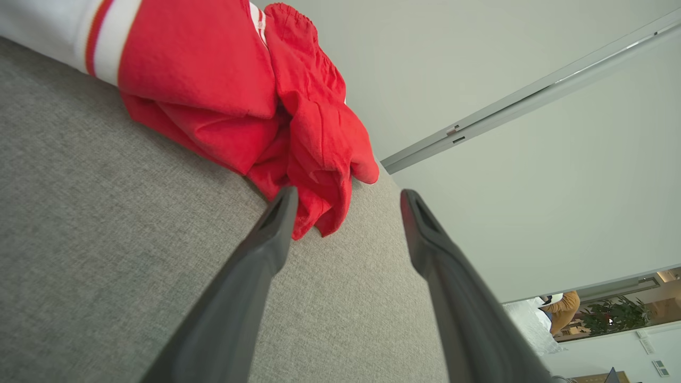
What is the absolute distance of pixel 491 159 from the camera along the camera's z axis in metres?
0.711

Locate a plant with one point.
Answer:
(611,314)

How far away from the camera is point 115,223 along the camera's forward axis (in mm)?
120

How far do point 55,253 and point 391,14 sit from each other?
0.622 m

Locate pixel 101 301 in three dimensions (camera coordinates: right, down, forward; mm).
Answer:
(-104, 52, 107)

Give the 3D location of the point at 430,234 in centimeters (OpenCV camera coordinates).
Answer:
(2.9, 1.7, 8.4)

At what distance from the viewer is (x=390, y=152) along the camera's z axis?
2.455ft

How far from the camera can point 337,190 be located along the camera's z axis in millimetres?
190

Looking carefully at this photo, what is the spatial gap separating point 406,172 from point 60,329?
30.20 inches

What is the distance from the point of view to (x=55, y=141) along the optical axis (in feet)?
0.368

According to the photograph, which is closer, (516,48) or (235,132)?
(235,132)

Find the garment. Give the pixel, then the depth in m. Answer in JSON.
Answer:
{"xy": [239, 101], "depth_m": 0.136}

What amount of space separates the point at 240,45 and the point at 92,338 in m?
0.159

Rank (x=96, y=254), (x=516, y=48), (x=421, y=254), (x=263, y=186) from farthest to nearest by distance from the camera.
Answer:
1. (x=516, y=48)
2. (x=263, y=186)
3. (x=96, y=254)
4. (x=421, y=254)

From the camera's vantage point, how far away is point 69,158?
11.4cm

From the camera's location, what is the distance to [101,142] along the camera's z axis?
0.127 meters

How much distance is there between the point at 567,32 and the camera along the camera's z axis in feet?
1.577

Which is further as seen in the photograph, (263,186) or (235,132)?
(263,186)

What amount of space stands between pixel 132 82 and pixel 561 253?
119.6 cm
